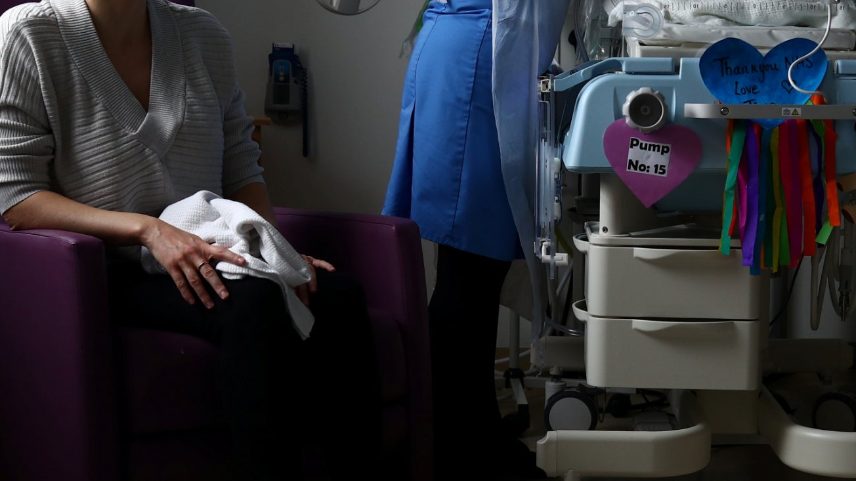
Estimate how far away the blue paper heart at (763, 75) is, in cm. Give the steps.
Edges: (698, 65), (827, 65)
Physical size ~ 18.9 cm
Apparent size = 827 - 698 = 129 px
Focal length ~ 1260 px
Depth = focal length * physical size / apparent size = 1260 * 18.9 / 129 = 184.6 cm
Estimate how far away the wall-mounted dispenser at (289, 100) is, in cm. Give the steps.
Edges: (274, 43), (307, 156)
Physical size ~ 29.0 cm
Apparent size = sqrt((307 - 274)**2 + (156 - 43)**2) = 118 px
Depth = focal length * physical size / apparent size = 1260 * 29.0 / 118 = 309.7 cm
